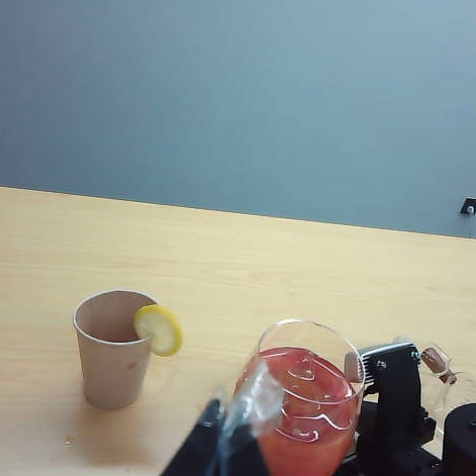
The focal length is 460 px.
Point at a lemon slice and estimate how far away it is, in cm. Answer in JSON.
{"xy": [156, 321], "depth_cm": 39.4}
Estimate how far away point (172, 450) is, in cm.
41.3
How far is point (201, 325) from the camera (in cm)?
56.0
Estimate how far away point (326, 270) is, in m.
0.736
